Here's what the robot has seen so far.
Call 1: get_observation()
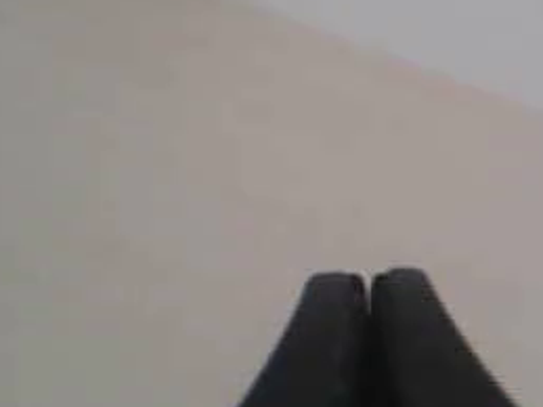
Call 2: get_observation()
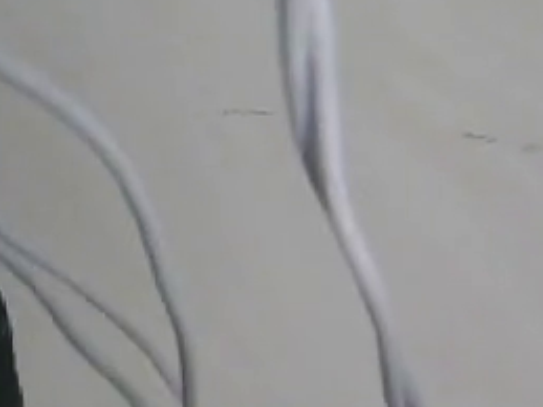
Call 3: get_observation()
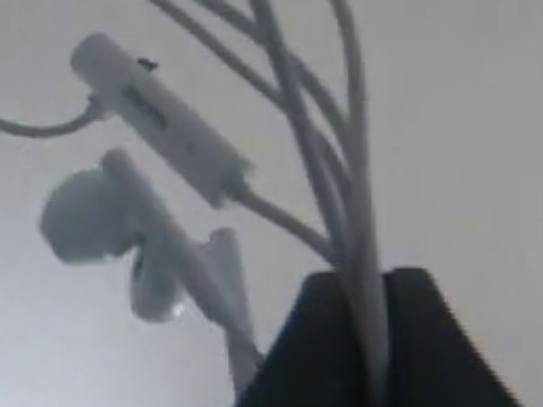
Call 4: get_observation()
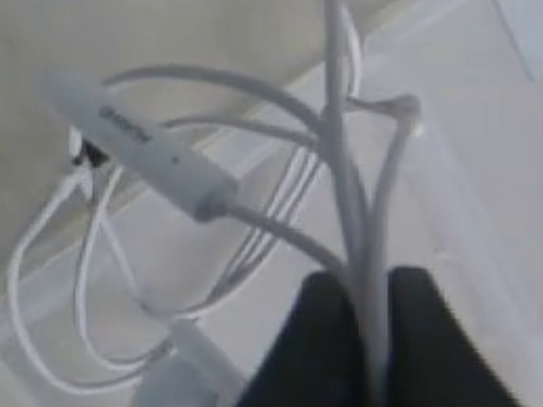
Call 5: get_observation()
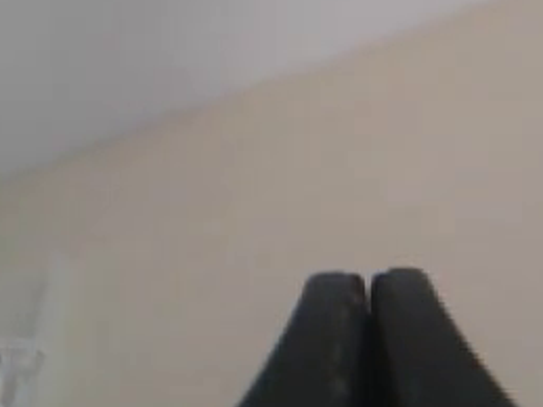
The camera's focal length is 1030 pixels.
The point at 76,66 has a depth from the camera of 738 mm.
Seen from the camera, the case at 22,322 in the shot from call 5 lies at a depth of 607 mm.
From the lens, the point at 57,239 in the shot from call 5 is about 673 mm away.
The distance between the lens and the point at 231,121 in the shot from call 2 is 525 mm.
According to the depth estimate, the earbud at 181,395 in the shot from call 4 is 208 mm from the camera.
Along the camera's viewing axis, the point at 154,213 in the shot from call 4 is 205 mm out.
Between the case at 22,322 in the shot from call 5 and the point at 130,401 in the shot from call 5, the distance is 132 mm.
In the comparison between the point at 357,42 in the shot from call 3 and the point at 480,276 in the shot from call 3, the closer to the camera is the point at 357,42 in the shot from call 3.
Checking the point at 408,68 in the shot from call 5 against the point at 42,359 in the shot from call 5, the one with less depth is the point at 42,359 in the shot from call 5.
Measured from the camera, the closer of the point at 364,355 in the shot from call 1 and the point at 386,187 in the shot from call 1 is the point at 364,355 in the shot from call 1.
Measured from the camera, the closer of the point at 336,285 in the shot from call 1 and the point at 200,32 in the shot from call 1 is the point at 336,285 in the shot from call 1.
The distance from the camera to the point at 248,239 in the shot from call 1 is 511 mm.
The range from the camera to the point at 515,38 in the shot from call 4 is 235 mm.
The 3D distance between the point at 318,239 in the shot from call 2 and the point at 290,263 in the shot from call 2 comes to 16 mm.
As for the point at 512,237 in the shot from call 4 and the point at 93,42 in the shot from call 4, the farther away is the point at 512,237 in the shot from call 4.
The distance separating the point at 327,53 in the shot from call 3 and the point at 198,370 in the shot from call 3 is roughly 127 mm.
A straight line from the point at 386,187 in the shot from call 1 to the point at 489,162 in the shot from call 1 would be 95 mm long.
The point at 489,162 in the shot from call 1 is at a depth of 648 mm.
